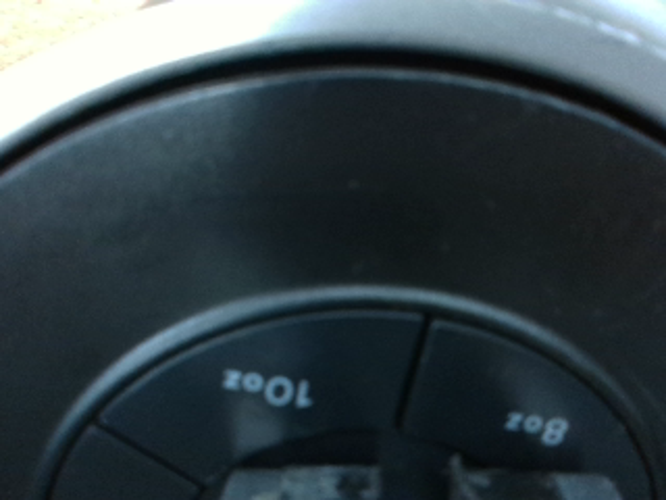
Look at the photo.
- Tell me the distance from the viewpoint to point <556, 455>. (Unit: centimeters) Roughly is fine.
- 6 centimeters
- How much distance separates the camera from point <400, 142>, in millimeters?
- 52 millimeters
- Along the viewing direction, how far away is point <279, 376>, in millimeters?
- 59 millimeters
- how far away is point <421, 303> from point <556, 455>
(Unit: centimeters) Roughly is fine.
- 2 centimeters
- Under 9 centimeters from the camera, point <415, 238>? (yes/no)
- yes
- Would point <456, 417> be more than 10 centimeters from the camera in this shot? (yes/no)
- no
